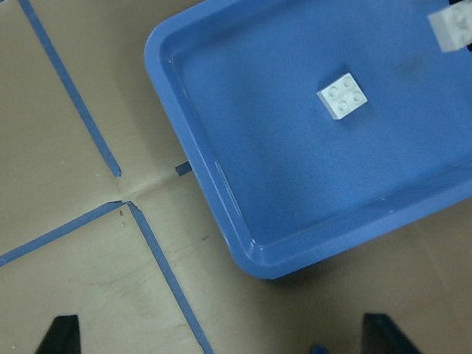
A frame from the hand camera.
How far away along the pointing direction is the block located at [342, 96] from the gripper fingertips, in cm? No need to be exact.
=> ~29 cm
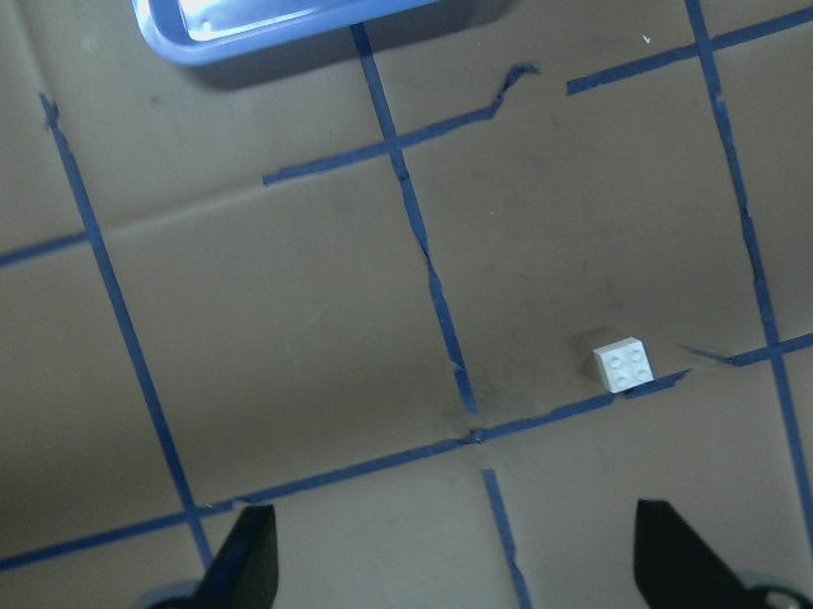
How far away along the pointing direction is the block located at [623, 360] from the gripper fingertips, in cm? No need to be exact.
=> ~28 cm
